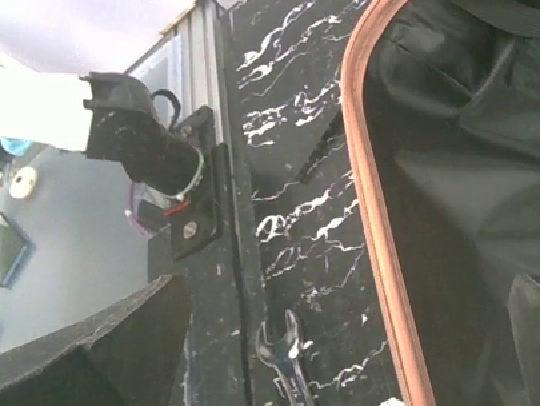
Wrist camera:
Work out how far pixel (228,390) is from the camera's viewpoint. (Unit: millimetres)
About 518 mm.
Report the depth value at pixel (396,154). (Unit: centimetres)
About 40.0 cm.
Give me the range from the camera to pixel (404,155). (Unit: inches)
About 15.9 in.
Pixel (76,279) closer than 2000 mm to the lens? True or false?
True.
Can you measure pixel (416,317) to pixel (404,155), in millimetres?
About 139 mm.
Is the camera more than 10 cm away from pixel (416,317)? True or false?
True.
